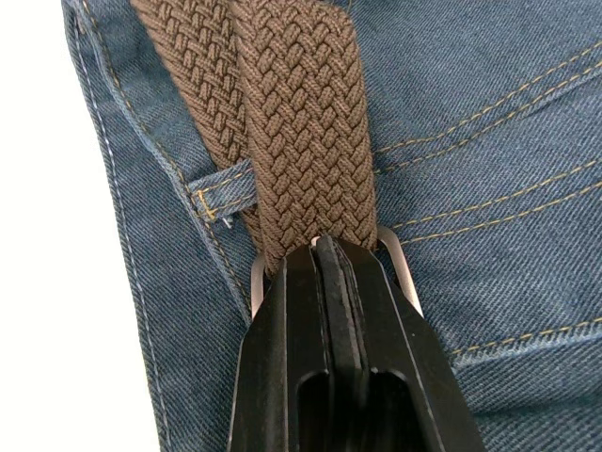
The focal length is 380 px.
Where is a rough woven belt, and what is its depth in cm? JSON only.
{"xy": [266, 71], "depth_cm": 9.2}
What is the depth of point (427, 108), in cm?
12.0
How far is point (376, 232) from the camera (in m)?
0.10
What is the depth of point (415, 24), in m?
0.13
